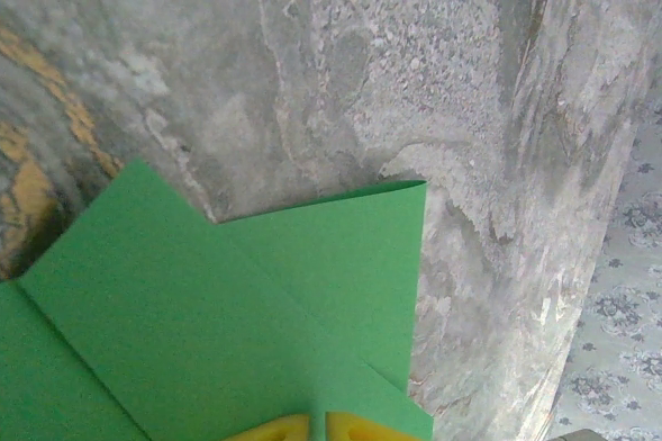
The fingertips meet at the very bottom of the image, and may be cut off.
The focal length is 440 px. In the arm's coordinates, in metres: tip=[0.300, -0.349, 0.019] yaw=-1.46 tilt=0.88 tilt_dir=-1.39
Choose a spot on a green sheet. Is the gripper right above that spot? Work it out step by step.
Green sheet: at (216, 331)
Where the gripper would land: (294, 425)
Gap right in the picture ≈ -0.020 m
Gap up in the picture ≈ 0.033 m
Picture right, in the arm's axes = (cos(yaw), sin(yaw)) = (cos(-1.46), sin(-1.46)) = (0.111, -0.994)
Picture up, in the arm's axes = (-sin(yaw), cos(yaw)) = (0.994, 0.111)
Move = gap right · picture right + gap up · picture up = -0.020 · (0.111, -0.994) + 0.033 · (0.994, 0.111) = (0.031, 0.024) m
New position = tip + move = (0.300, -0.349) + (0.031, 0.024) = (0.331, -0.325) m
Distance to move = √(0.031² + 0.024²) = 0.039 m
Lined up (within 0.02 m)? 0.039 ≥ 0.02, so no
